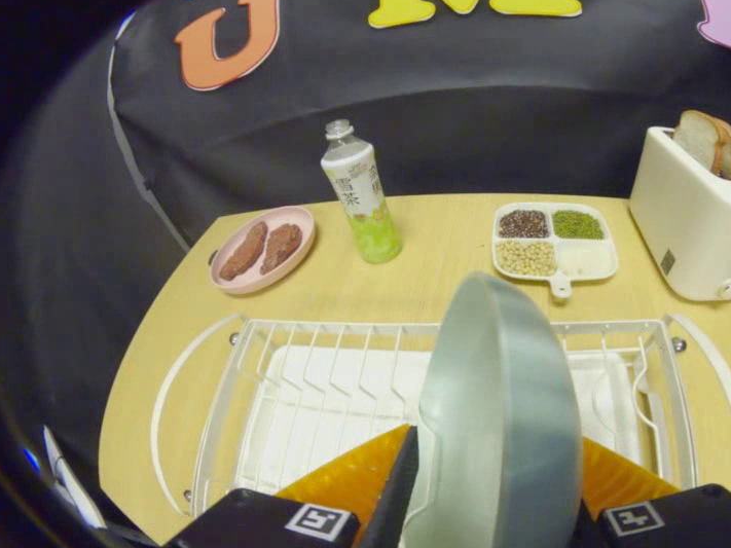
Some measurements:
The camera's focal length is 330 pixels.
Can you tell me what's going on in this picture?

A gripper with orange fingers is at a white wire dish rack on a light wooden table, which also has a pink plate of brown food, a drink bottle, a divided dish of beans and a toaster with bread.

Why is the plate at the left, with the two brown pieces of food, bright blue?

It's actually pink.

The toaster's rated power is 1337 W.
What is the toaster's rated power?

The toaster is rated at 1337 W.

How far back from the lens is the green drink bottle near (361,196)? (in millimeters)

About 385mm

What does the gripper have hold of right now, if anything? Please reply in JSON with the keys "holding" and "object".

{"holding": true, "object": "pale grey-green round dish"}

Work out how far the white toaster near (707,216) is from the camera's viewpoint. (in millimeters)

About 183mm

